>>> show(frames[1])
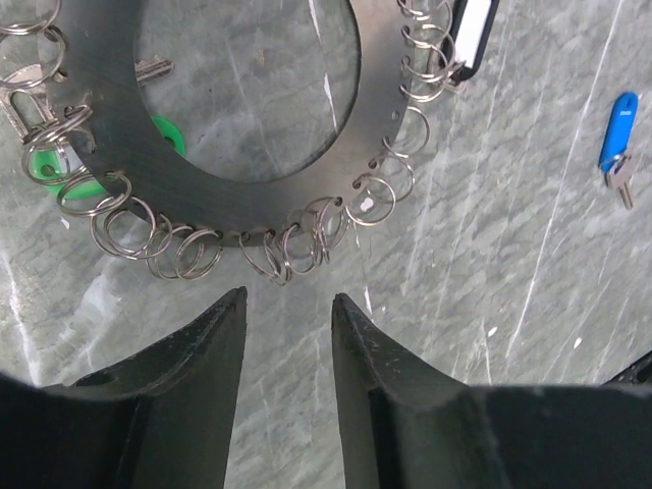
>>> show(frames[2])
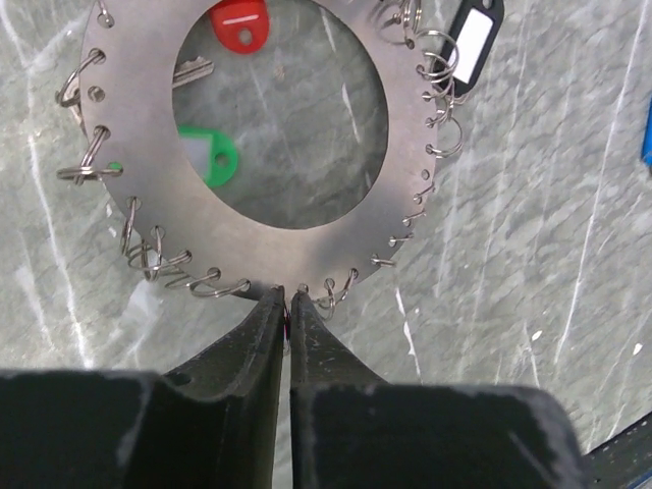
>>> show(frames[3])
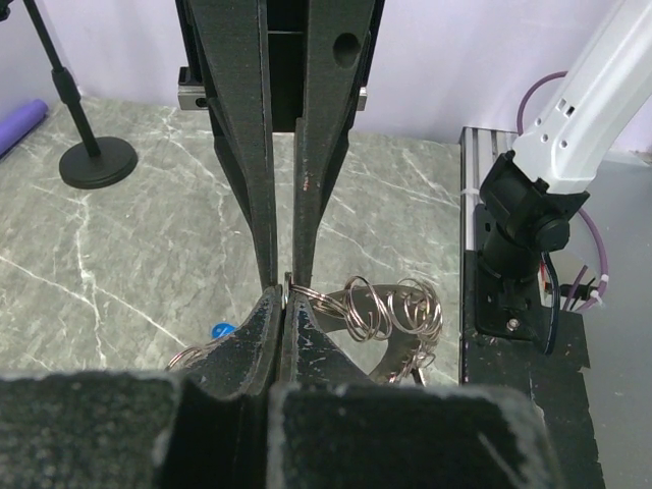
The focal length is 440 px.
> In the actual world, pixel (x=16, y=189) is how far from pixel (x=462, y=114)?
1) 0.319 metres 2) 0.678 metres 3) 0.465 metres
2)
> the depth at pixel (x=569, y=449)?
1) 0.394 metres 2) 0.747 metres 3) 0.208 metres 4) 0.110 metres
1)
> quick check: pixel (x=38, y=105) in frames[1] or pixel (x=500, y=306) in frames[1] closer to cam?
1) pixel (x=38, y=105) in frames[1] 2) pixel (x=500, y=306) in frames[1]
1)
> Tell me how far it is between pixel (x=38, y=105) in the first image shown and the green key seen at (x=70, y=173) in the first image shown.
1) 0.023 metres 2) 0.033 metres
1)
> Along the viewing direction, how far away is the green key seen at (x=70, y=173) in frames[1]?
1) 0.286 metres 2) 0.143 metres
2)
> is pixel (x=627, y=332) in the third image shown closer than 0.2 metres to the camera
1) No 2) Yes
1)
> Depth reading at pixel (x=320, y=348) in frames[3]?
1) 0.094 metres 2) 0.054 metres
1)
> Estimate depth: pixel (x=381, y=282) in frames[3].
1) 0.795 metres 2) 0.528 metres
2)
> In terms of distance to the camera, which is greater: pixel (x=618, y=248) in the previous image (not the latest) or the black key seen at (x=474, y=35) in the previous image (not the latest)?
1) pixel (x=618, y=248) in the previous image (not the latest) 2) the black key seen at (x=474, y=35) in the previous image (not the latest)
1)
